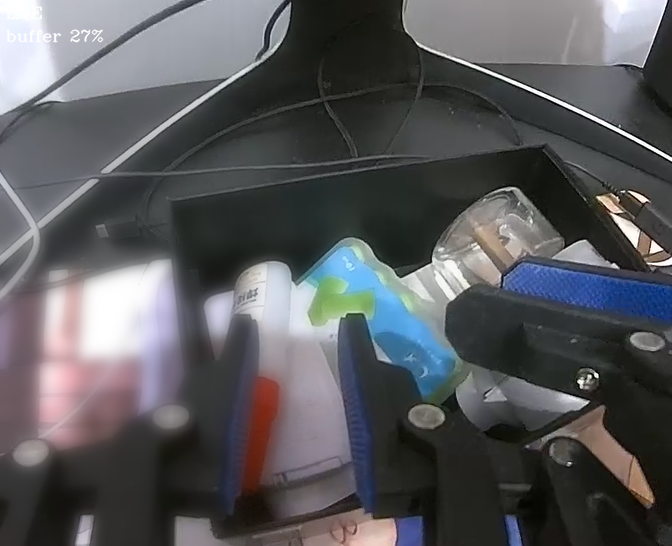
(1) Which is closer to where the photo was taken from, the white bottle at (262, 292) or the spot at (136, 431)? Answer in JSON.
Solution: {"value": "spot at (136, 431)"}
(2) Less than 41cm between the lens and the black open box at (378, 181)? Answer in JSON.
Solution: {"value": true}
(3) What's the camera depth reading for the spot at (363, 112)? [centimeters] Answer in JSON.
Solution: {"value_cm": 33.5}
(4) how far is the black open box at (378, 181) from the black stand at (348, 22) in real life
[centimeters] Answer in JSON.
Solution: {"value_cm": 19.6}
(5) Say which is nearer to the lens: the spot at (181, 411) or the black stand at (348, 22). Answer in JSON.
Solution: {"value": "spot at (181, 411)"}
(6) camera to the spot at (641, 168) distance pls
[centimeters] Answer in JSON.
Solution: {"value_cm": 32.9}
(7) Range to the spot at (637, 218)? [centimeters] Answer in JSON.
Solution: {"value_cm": 27.9}
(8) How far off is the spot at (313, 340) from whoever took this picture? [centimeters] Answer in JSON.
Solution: {"value_cm": 17.7}
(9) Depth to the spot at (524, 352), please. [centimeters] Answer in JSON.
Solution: {"value_cm": 9.2}
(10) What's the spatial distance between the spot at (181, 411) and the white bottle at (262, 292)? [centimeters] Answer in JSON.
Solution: {"value_cm": 8.7}
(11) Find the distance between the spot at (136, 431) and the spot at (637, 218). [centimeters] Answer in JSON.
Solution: {"value_cm": 32.8}
